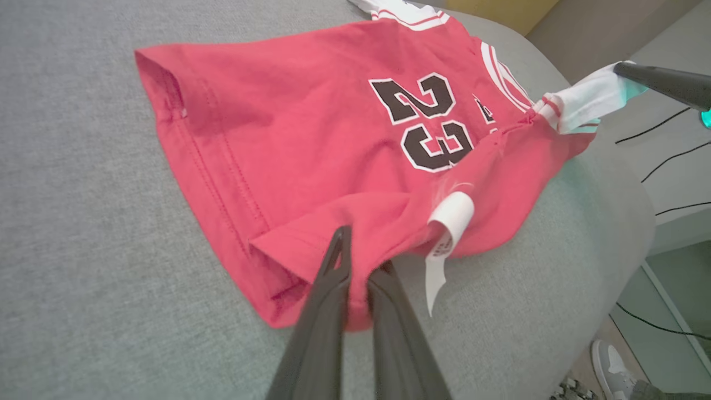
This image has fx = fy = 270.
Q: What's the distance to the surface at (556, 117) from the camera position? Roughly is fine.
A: 0.25 meters
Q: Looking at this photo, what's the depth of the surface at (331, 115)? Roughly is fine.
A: 0.18 meters
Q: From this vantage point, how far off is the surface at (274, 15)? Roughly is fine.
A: 0.25 meters
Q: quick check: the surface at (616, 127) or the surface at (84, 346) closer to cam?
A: the surface at (84, 346)
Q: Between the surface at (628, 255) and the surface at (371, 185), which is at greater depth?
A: the surface at (628, 255)
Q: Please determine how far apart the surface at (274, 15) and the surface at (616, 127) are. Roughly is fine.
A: 1.24 meters
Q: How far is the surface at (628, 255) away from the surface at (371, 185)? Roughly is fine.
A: 0.40 meters
